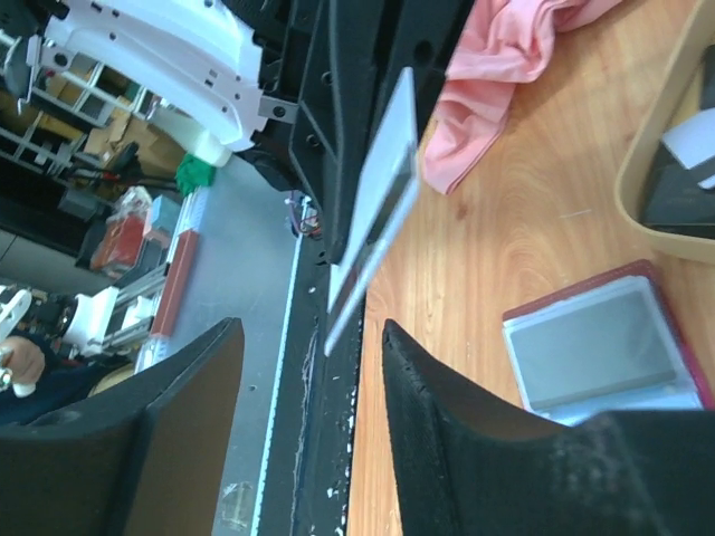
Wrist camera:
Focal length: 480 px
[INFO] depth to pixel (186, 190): 1.059 meters
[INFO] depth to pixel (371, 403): 0.435 meters
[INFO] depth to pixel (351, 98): 0.172 meters
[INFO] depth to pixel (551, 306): 0.334 meters
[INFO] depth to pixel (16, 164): 4.081 meters
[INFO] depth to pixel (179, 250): 0.879 meters
